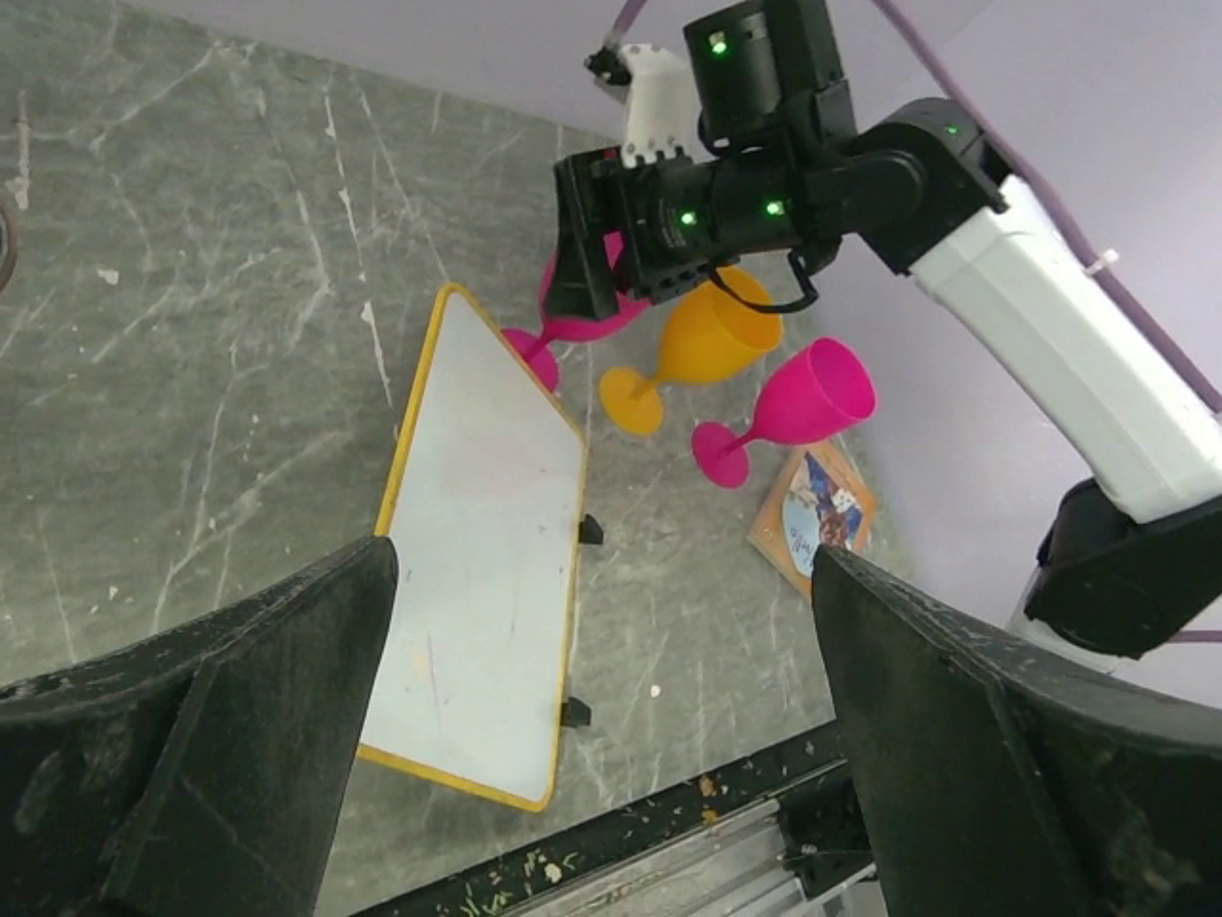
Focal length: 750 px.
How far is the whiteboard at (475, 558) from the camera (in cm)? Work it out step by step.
Actual size ≈ 29.8 cm
Endpoints: (454, 786), (497, 331)
Size in pixels = √((497 − 454)² + (786 − 331)²) = 457 px
Distance from the camera = focal length × actual size / size in pixels = 750 × 29.8 / 457 = 48.9 cm
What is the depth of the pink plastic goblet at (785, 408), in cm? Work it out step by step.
Actual size ≈ 18.1 cm
Endpoints: (696, 456), (863, 368)
Size in pixels = √((863 − 696)² + (456 − 368)²) = 189 px
Distance from the camera = focal length × actual size / size in pixels = 750 × 18.1 / 189 = 71.8 cm
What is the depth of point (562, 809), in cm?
52.5
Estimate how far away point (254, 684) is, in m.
0.092
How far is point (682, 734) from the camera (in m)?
0.607
